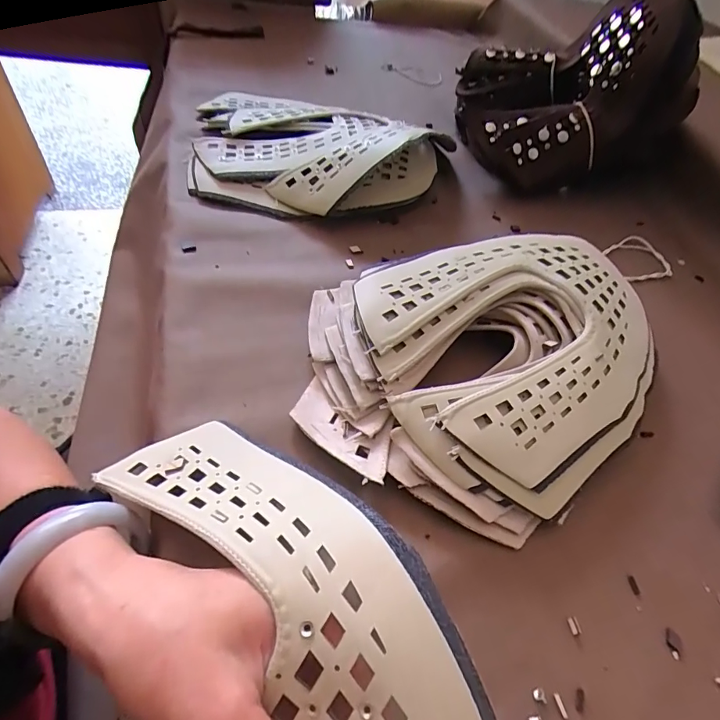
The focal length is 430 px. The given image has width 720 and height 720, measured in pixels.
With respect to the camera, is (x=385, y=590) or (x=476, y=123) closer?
(x=385, y=590)

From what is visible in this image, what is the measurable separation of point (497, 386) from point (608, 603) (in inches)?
5.47

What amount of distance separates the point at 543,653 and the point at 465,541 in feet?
0.216

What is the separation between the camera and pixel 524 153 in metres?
0.453

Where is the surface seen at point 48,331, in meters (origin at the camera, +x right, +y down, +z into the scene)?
(-0.763, -0.074, 1.075)

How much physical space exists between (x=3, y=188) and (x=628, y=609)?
1.470 m

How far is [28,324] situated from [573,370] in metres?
1.233

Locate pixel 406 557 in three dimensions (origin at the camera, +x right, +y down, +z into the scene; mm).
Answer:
(20, 84, 190)

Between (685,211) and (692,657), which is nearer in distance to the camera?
(692,657)

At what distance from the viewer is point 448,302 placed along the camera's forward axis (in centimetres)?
32.2

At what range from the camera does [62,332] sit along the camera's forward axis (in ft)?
3.529

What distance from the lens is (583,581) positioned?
0.263 meters

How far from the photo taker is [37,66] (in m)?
1.639

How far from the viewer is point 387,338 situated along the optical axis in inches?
11.61

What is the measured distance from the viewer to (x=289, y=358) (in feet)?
1.061

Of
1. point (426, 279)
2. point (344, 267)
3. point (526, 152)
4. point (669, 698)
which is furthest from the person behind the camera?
point (526, 152)

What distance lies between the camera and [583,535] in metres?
0.276

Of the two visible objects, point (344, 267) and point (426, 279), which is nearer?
point (426, 279)

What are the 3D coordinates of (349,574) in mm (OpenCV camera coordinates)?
(-4, 89, 186)

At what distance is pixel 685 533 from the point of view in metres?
0.289

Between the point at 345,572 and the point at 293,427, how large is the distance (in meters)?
0.122

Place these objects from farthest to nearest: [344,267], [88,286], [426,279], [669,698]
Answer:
[88,286]
[344,267]
[426,279]
[669,698]

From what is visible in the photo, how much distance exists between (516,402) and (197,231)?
1.013 ft
